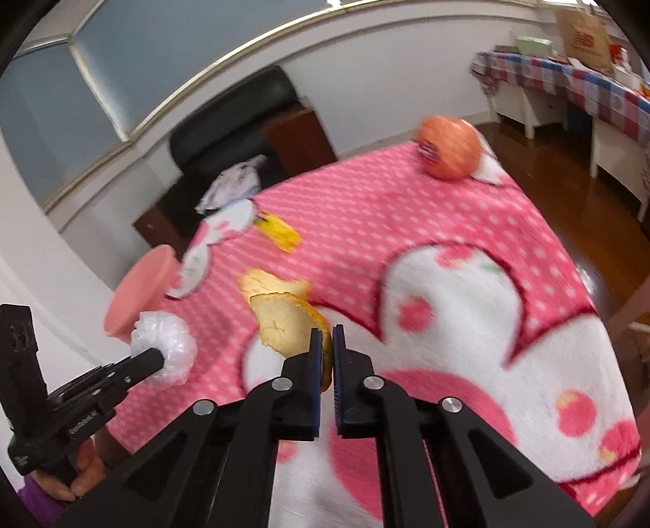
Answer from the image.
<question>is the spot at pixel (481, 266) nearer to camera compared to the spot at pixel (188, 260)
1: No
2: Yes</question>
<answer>2: Yes</answer>
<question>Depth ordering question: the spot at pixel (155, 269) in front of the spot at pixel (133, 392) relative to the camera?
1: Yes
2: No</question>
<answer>2: No</answer>
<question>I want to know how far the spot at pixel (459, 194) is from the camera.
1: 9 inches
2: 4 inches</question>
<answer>1: 9 inches</answer>
